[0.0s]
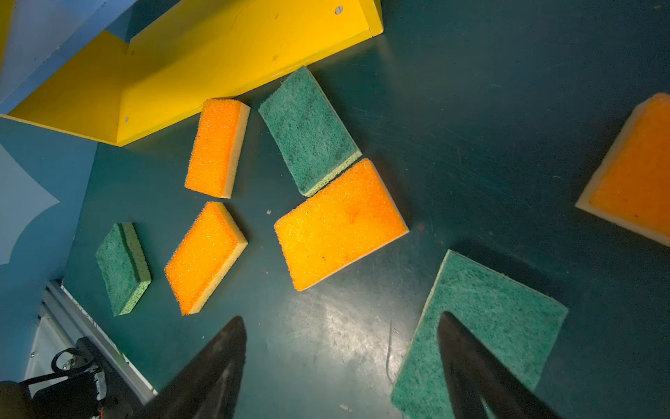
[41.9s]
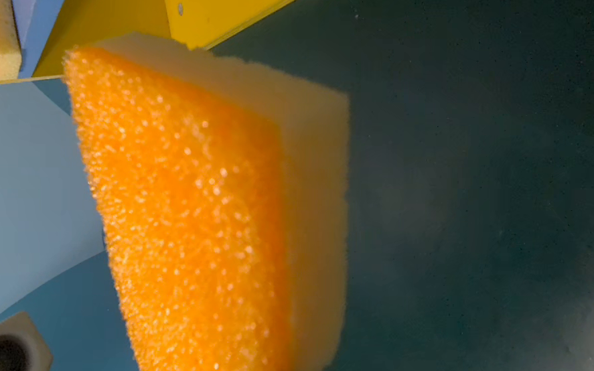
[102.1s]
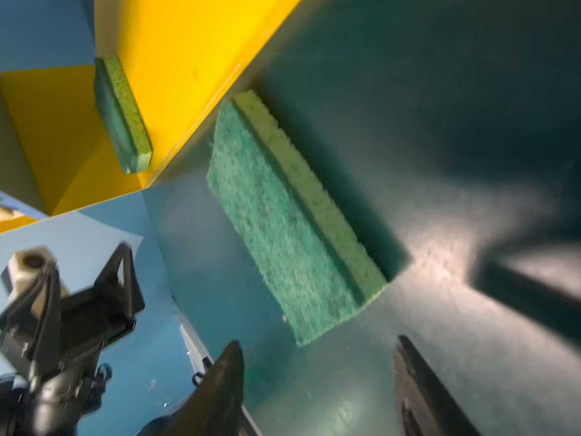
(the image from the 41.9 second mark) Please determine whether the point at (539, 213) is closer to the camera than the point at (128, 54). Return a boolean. false
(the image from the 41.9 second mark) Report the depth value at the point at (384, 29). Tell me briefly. Close to 21.7 cm.
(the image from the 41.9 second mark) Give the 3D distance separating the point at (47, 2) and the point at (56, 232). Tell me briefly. Roughly 45.5 cm in a straight line.
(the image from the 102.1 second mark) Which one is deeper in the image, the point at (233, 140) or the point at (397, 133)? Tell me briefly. The point at (233, 140) is more distant.
